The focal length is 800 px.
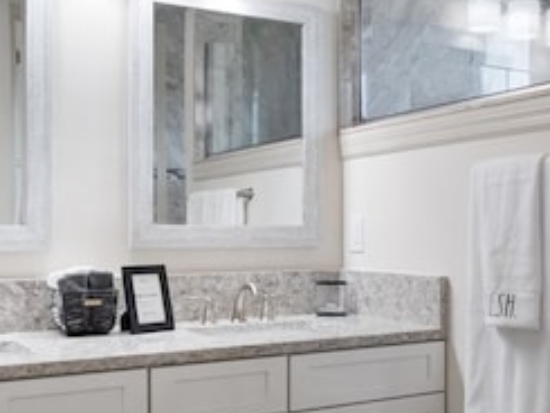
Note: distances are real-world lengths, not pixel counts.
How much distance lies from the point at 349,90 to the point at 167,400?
4.51 feet

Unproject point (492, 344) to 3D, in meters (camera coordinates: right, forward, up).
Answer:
(0.58, 2.06, -0.36)

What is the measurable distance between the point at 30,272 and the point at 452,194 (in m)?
1.25

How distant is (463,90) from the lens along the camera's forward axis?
241 centimetres

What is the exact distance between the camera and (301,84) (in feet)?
9.19

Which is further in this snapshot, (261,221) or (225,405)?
(261,221)

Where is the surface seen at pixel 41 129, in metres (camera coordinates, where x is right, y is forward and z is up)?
(-0.67, 2.36, 0.22)

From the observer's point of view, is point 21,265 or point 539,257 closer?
point 539,257

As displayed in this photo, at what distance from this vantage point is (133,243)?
2.48m

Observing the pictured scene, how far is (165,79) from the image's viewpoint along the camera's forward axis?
2.56m

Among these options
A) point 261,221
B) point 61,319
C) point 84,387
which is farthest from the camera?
point 261,221

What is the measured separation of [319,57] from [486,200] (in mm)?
971

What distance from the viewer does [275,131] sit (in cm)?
274

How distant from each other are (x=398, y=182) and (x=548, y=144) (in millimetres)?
636

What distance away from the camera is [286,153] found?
2.76 meters

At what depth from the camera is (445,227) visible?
94.2 inches

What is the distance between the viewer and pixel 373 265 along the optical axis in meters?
2.69

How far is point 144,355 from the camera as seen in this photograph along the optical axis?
6.25ft

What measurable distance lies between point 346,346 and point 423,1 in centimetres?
122

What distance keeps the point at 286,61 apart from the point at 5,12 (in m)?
0.91

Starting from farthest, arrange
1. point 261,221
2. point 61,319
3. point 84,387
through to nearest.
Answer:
1. point 261,221
2. point 61,319
3. point 84,387

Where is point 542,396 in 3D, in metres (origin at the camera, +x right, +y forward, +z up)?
(0.66, 1.91, -0.47)
